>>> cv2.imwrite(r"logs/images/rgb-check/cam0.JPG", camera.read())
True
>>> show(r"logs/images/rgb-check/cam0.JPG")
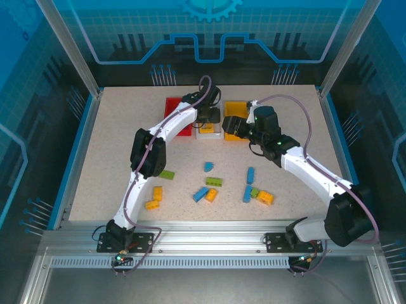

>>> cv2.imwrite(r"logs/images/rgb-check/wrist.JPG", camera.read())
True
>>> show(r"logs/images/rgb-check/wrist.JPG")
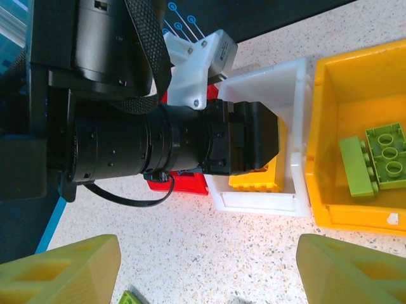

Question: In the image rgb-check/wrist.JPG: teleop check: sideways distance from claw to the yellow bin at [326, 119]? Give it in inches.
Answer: Right 5.1in.

